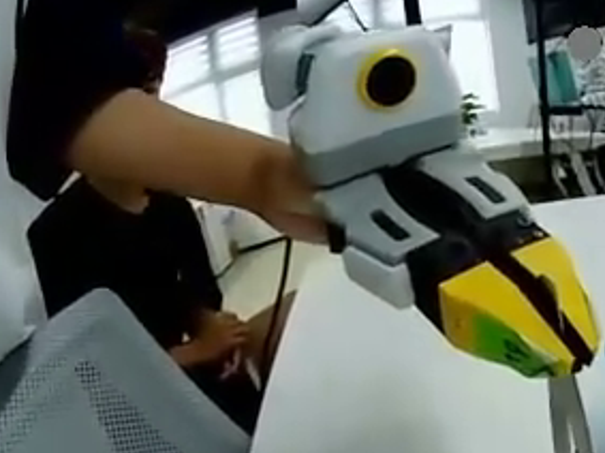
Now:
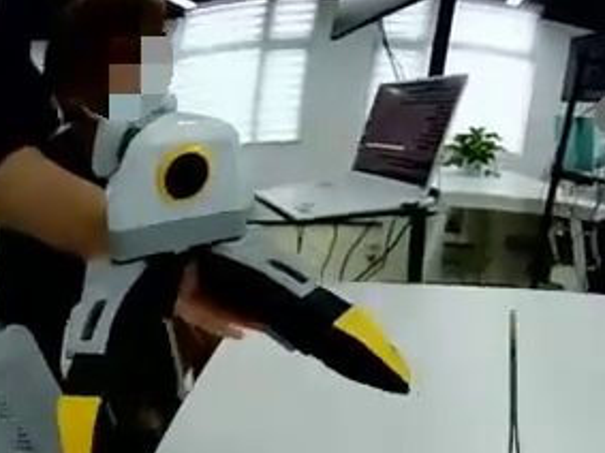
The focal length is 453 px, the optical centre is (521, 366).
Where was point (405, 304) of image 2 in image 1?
hidden
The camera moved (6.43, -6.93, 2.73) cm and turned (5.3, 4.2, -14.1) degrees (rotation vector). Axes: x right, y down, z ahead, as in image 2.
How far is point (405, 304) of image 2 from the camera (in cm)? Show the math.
Match in image 1: hidden, so can't triangulate
Depth ≈ 62.6 cm
